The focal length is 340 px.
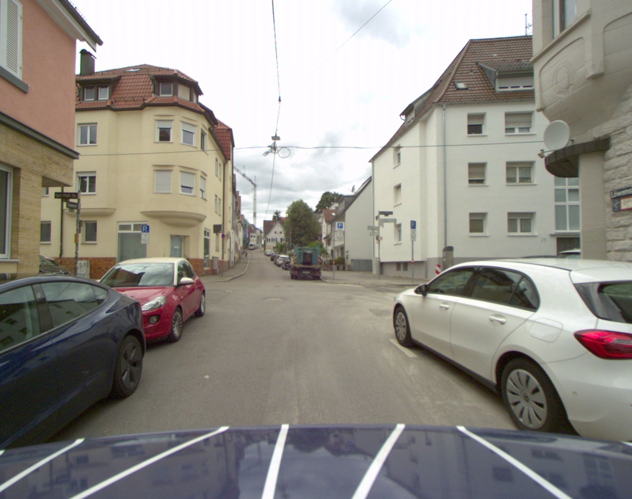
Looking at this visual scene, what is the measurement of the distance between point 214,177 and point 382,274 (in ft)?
50.6

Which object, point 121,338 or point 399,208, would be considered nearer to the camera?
point 121,338

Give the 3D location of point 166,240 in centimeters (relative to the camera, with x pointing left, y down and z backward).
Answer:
(928, -57, -2012)

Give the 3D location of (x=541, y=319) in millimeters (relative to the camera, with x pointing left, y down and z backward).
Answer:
(-1805, 574, -2960)

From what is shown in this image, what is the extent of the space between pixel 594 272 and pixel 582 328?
4.98 metres

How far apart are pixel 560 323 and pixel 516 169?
19.8m

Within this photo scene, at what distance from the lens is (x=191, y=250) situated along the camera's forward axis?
2141cm

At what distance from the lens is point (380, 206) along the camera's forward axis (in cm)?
2827

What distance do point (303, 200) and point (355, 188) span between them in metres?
21.7

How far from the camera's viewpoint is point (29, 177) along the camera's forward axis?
7009 millimetres

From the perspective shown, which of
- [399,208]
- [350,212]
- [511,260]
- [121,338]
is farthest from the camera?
[350,212]

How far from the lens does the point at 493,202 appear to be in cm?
1952

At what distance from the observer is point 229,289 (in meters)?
15.1

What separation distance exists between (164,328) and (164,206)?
634 inches

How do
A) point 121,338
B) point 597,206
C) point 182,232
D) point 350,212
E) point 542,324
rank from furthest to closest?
point 350,212
point 182,232
point 597,206
point 121,338
point 542,324

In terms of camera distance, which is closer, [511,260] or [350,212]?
[511,260]

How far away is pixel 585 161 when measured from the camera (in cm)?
671

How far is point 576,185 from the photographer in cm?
850

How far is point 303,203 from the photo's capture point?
65050 mm

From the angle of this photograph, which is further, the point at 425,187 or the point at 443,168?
the point at 425,187

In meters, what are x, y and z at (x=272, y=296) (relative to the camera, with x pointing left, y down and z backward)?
(1.66, 1.70, -12.20)

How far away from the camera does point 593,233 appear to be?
6.71 meters

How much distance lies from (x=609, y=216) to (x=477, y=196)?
44.7ft
